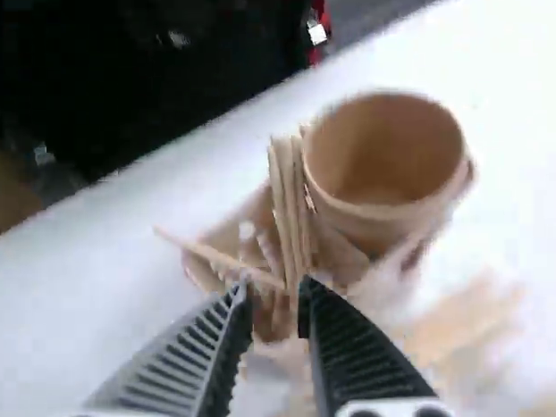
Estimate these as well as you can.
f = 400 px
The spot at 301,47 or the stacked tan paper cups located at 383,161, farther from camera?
The spot at 301,47

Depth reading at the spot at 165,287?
36.6 cm

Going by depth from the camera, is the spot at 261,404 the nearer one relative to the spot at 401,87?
Yes

